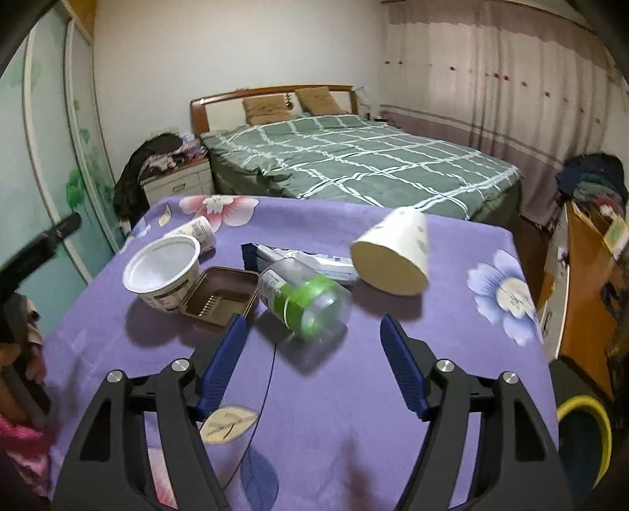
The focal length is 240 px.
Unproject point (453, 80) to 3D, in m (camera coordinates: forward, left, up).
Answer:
(1.873, -1.645, 2.048)

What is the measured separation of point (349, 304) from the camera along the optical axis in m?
0.203

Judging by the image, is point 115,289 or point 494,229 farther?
point 494,229

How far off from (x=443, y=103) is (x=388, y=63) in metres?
1.001

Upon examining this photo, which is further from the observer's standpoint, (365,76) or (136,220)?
(365,76)

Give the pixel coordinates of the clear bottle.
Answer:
(304, 300)

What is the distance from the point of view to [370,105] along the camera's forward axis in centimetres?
276.2

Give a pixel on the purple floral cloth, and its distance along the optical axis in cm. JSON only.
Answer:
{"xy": [367, 406], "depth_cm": 15.3}

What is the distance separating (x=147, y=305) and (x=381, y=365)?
261 millimetres

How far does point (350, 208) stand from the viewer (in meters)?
0.338

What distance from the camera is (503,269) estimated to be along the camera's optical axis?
0.241 meters

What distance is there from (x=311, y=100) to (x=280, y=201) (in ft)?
7.755

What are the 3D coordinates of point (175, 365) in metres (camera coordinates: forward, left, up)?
(0.068, 0.047, -0.037)

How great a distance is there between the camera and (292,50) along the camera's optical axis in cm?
186.4

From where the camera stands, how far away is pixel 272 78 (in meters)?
1.955

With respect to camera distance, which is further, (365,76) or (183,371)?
(365,76)

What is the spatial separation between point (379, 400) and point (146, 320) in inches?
9.75

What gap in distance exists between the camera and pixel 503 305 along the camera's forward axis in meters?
0.208

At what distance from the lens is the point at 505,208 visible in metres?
1.076
